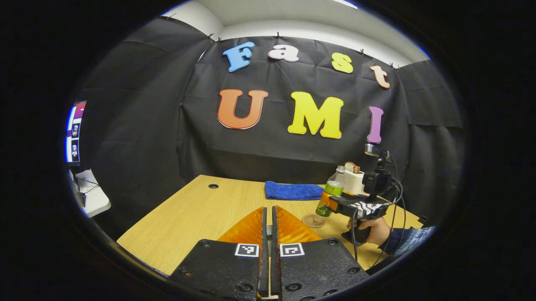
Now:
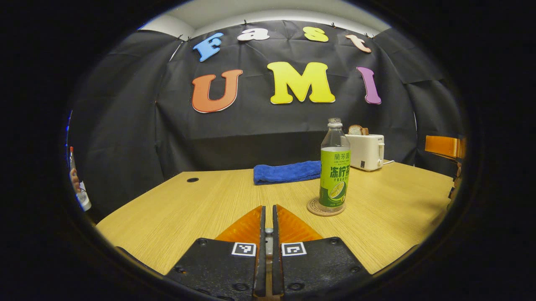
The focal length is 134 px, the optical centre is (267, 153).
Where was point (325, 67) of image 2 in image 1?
[341, 103]
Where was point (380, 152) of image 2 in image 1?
[362, 189]
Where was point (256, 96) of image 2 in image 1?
[276, 122]
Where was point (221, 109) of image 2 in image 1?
[244, 128]
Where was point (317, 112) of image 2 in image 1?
[323, 145]
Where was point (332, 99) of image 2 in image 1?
[339, 136]
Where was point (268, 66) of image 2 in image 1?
[291, 94]
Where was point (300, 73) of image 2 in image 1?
[318, 107]
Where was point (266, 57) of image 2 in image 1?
[292, 83]
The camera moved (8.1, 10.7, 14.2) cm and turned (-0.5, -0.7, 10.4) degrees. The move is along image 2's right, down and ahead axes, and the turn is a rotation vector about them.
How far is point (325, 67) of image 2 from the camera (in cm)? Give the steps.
Same point in image 1: (341, 103)
Lens distortion: too large to triangulate
Depth ≈ 55.7 cm
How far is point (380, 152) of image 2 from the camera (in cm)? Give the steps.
Same point in image 1: (362, 189)
Lens distortion: too large to triangulate
Depth ≈ 37.5 cm
